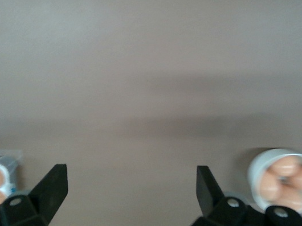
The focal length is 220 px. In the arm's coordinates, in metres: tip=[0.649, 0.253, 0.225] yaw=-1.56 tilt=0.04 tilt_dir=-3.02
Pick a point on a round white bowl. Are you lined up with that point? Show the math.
Round white bowl: pixel (286, 179)
Spot straight below the gripper: (140, 102)
Error right in the picture ≈ 0.264 m
Error up in the picture ≈ -0.142 m
Picture right, in the arm's axes = (cos(yaw), sin(yaw)) = (cos(-1.56), sin(-1.56)) = (0.011, -1.000)
Picture up, in the arm's axes = (-sin(yaw), cos(yaw)) = (1.000, 0.011)
Move = error right × picture right + error up × picture up = 0.264 × (0.011, -1.000) + (-0.142) × (1.000, 0.011) = (-0.139, -0.266) m
Target = tip + move = (0.649, 0.253) + (-0.139, -0.266) = (0.510, -0.013) m
Distance to move = √((-0.139)² + (-0.266)²) = 0.300 m
Lined up (within 0.02 m)? 0.300 ≥ 0.02, so no
